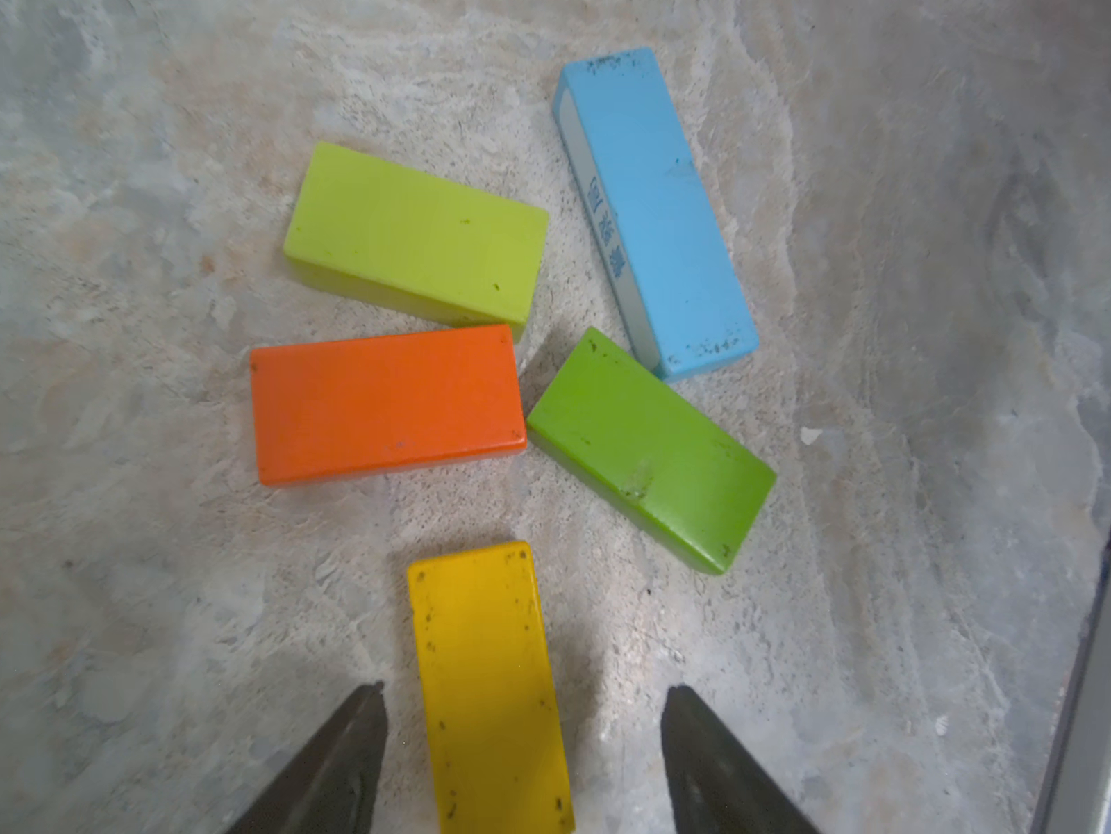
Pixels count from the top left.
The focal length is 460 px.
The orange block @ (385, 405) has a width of 2.8 centimeters.
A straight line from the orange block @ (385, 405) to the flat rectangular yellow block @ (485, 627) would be 5.0 centimeters long.
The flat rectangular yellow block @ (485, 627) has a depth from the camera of 9.9 centimeters.
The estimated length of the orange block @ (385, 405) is 5.6 centimeters.
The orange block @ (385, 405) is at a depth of 10.2 centimeters.
